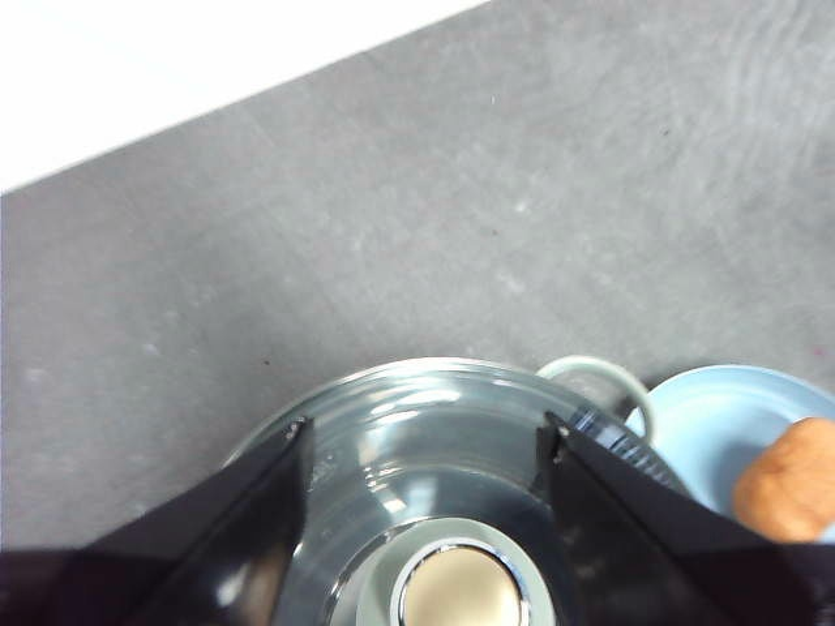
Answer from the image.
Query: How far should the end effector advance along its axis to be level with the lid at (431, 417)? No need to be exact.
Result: Approximately 14 cm
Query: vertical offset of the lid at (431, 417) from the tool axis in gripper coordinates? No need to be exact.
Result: Down: 8 cm
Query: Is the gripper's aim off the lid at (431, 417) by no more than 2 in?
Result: No
